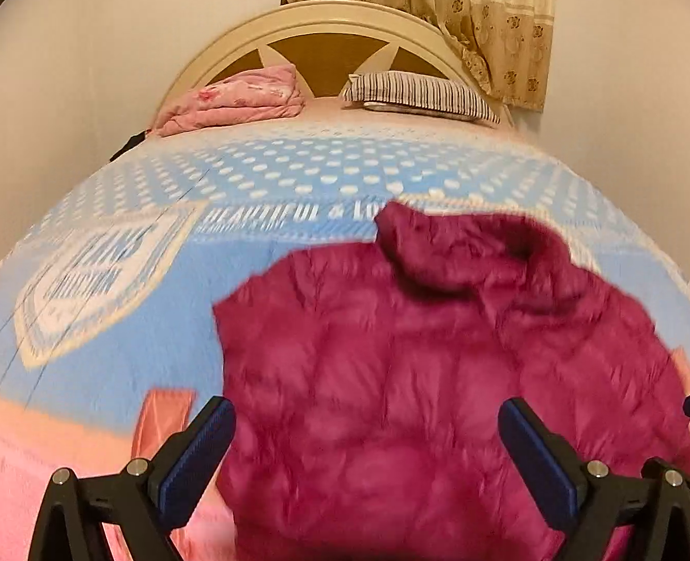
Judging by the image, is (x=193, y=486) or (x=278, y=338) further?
(x=278, y=338)

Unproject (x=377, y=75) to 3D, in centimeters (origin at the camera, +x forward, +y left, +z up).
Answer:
(110.8, -11.7, 84.5)

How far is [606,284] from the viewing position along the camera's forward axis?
11.71 inches

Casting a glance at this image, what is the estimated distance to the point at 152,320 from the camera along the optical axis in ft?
0.898

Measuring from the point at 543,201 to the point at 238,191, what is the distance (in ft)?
1.901

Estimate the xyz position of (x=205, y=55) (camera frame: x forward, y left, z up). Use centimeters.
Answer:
(117.6, 70.4, 112.9)

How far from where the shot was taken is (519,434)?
0.254ft

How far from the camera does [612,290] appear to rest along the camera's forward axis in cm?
28.8

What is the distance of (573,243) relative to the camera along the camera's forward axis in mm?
413

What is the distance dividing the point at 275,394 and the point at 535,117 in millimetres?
1889

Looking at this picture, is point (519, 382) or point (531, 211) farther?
point (531, 211)

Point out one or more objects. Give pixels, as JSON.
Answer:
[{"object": "headboard", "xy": [352, 29]}]

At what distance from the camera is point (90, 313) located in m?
0.281

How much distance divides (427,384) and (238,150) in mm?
703

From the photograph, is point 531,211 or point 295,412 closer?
point 295,412

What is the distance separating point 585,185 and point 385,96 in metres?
0.797

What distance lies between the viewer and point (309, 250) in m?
0.298

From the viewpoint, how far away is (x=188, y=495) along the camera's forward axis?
0.206 feet
